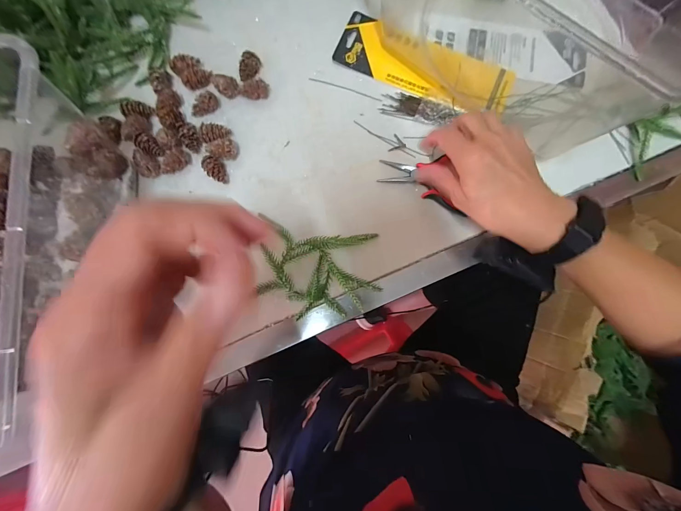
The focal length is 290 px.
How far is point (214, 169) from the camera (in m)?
0.328
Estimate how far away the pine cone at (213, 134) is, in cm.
34.6
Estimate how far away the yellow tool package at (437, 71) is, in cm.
36.5
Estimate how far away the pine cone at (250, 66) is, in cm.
36.3
